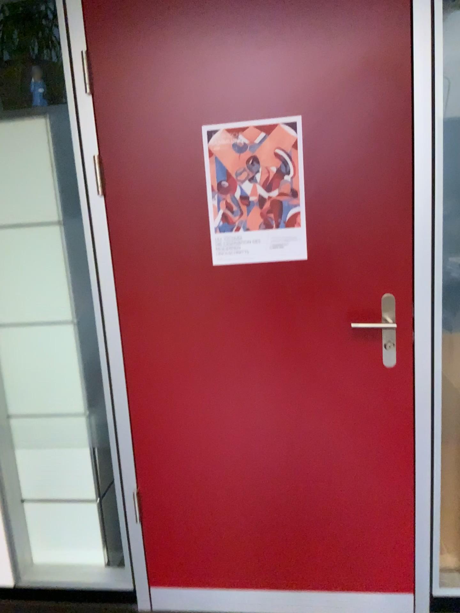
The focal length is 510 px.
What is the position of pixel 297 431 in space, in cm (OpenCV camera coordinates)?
(22, 43, 169)

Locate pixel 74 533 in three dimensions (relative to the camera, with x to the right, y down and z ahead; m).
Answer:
(-0.61, 0.92, 2.02)

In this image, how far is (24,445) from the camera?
1.96 metres

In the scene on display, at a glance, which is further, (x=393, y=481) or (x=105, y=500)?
(x=105, y=500)

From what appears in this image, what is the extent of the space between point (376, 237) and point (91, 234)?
894 millimetres

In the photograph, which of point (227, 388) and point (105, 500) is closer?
point (227, 388)

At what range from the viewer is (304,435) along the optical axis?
1.69 m

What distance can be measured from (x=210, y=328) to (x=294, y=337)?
0.27 m

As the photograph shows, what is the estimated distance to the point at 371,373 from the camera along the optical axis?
5.33ft

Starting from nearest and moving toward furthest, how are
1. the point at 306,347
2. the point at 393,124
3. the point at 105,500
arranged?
the point at 393,124 → the point at 306,347 → the point at 105,500

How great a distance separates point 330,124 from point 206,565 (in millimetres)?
1541

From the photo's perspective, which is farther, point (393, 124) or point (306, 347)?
point (306, 347)

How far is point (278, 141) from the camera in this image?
1.52m

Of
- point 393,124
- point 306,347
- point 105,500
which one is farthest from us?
point 105,500

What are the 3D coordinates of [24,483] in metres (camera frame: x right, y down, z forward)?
(-0.79, 0.71, 1.98)

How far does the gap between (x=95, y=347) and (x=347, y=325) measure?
88 centimetres

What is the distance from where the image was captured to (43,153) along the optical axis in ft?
5.67

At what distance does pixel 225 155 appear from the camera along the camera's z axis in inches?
61.0

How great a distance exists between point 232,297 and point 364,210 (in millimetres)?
480

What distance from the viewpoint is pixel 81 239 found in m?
1.72

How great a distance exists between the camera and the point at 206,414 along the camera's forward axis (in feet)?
5.64

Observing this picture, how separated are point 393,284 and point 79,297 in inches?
42.1

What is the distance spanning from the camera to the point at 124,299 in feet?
5.51
